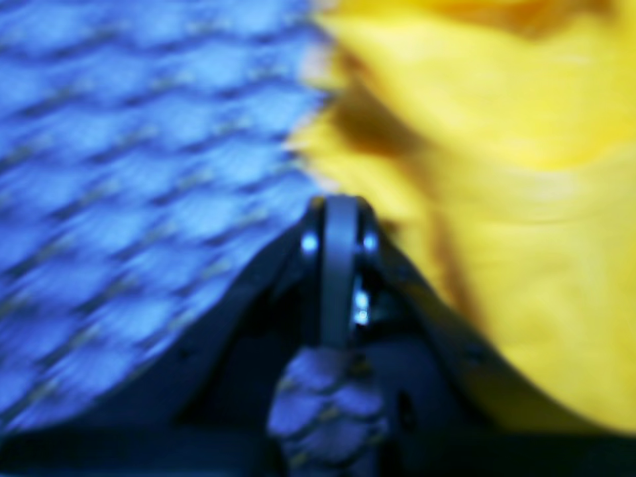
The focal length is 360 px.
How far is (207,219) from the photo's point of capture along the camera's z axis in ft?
0.497

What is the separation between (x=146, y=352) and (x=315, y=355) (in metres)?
0.072

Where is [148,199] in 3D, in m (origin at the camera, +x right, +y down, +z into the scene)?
(-0.068, -0.016, 0.147)

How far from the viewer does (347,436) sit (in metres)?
0.172

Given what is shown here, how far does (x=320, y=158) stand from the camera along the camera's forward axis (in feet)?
0.511

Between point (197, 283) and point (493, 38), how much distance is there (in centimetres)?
17.5

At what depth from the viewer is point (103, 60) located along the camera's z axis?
0.461 ft

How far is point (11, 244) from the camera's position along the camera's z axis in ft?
0.465

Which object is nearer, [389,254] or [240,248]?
[389,254]

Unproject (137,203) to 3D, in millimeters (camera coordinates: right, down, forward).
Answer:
(-72, -14, 147)

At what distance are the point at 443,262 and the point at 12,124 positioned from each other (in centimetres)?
17.9

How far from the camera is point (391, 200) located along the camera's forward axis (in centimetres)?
15.6

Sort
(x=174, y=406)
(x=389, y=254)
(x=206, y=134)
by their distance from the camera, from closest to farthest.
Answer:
(x=174, y=406), (x=389, y=254), (x=206, y=134)

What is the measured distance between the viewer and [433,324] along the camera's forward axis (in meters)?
0.071

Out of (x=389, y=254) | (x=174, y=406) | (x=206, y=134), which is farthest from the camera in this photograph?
(x=206, y=134)

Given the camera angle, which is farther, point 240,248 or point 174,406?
point 240,248

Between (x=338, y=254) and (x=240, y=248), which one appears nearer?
(x=338, y=254)

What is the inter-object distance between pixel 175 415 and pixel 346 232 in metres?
0.059

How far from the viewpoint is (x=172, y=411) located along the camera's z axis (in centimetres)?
5.3

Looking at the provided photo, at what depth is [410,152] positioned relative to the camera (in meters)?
0.159

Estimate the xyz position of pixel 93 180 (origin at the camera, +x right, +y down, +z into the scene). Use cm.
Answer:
(-8.8, -2.3, 14.4)

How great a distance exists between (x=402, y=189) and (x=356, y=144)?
2.8cm

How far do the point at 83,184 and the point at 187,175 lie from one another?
39mm
